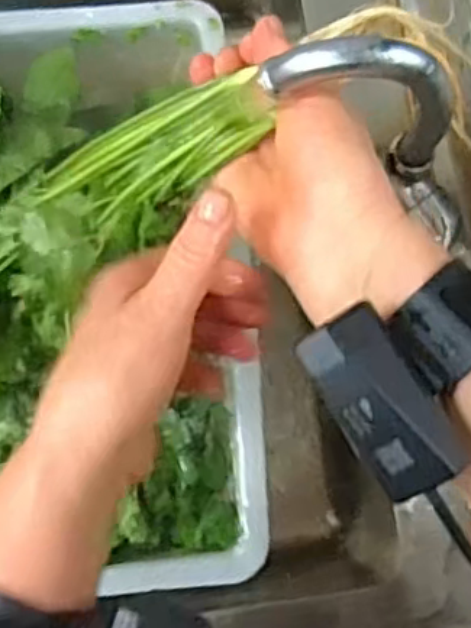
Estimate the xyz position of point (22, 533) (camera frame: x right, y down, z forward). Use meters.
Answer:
(-0.074, 0.075, 0.294)

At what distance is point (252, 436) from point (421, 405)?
0.26 m

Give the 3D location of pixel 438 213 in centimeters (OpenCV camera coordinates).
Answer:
(11.2, -5.6, 46.2)

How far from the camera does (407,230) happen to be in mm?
341

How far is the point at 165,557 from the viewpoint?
0.55 m

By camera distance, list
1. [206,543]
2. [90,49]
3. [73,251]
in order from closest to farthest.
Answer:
[73,251], [206,543], [90,49]

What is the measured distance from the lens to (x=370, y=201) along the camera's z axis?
0.34m

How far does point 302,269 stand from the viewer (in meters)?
0.35

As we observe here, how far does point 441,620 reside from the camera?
1.525ft

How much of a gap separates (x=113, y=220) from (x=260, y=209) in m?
0.08

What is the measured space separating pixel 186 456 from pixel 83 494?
26.0 cm

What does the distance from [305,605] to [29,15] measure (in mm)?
446

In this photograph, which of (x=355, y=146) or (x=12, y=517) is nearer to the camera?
(x=12, y=517)

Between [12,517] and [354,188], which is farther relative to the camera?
[354,188]

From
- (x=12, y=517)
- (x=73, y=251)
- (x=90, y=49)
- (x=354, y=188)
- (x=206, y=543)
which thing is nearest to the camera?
(x=12, y=517)

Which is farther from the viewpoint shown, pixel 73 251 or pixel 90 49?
pixel 90 49

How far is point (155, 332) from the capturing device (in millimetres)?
316

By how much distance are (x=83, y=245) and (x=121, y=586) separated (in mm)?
243

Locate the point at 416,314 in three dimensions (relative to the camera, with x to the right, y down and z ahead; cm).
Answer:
(7.0, 0.0, 32.4)

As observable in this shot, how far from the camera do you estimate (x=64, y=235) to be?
0.39 meters

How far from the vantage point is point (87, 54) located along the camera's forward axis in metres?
0.60

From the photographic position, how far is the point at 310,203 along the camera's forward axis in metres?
0.35

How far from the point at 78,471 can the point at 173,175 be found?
154 mm
